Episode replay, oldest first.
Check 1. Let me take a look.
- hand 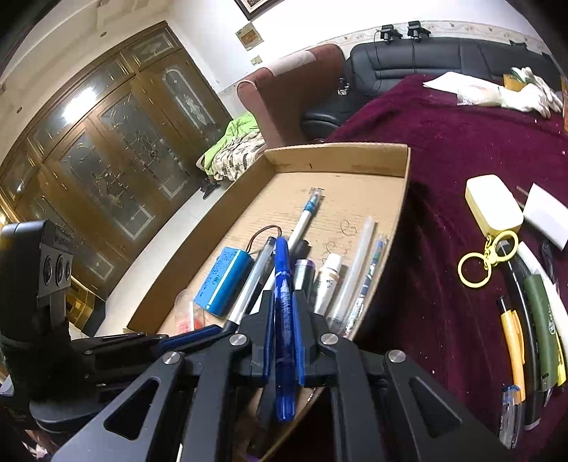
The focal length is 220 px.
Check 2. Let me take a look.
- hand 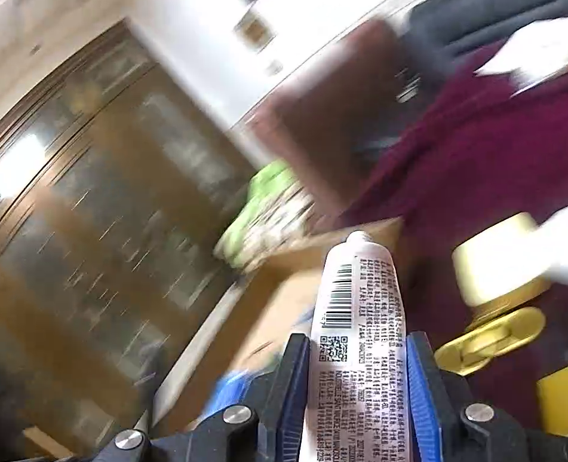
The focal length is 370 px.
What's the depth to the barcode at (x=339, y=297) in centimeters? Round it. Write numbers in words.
thirteen centimetres
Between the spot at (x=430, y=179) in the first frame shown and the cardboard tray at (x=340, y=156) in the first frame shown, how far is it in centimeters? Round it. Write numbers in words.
eleven centimetres
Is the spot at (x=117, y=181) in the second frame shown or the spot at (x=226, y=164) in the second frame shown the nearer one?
the spot at (x=117, y=181) in the second frame shown
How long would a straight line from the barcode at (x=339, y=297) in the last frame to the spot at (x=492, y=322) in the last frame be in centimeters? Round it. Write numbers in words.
thirteen centimetres
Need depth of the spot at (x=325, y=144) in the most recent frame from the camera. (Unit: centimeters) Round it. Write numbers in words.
one hundred forty-seven centimetres
